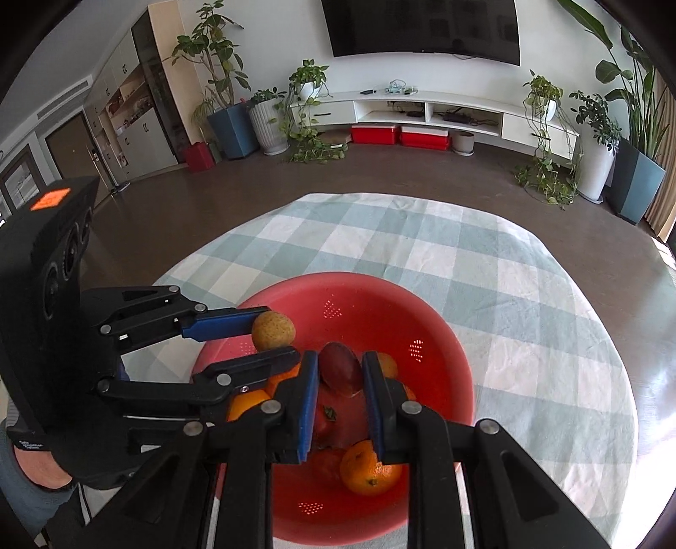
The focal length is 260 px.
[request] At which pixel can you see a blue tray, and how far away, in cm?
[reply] I don't see a blue tray.
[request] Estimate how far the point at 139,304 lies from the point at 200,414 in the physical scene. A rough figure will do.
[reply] The actual distance between the point at 200,414 and the point at 139,304 is close to 9 centimetres.
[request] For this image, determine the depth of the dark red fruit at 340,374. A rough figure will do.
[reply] The estimated depth of the dark red fruit at 340,374 from the camera is 12 centimetres.
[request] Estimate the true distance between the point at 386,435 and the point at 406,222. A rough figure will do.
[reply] The estimated distance from the point at 406,222 to the point at 386,435 is 30 centimetres.
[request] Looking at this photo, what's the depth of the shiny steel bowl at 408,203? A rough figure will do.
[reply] This photo doesn't show any shiny steel bowl.
